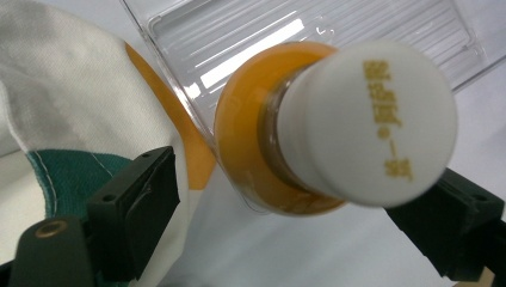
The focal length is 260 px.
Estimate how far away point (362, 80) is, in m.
0.044
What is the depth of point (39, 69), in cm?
10.4
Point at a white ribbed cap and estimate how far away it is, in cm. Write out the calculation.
Location: (368, 114)
Endpoints: (344, 199), (393, 42)
Size in pixels = √((393 − 344)² + (199 − 42)²) = 164 px
Real size ≈ 2.8 cm
Depth = focal length × real size ÷ size in pixels = 260 × 2.8 ÷ 164 = 4.4 cm
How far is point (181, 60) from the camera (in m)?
0.203
